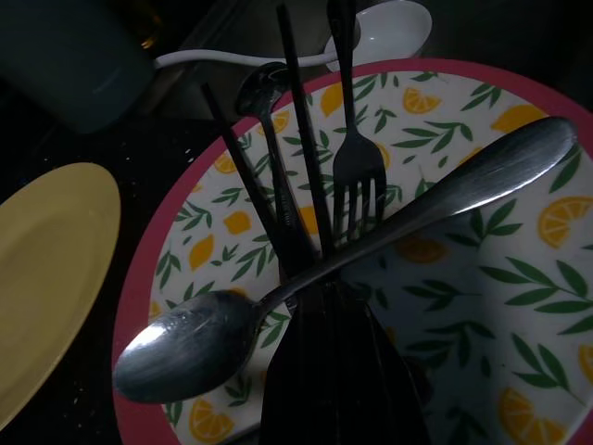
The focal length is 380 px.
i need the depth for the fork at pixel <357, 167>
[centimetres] 16.8 cm, roughly.
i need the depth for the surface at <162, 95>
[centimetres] 35.1 cm, roughly.
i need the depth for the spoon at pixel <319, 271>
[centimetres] 12.1 cm, roughly.
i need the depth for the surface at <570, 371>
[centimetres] 10.0 cm, roughly.
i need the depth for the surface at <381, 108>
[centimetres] 18.0 cm, roughly.
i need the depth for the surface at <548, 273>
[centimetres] 11.6 cm, roughly.
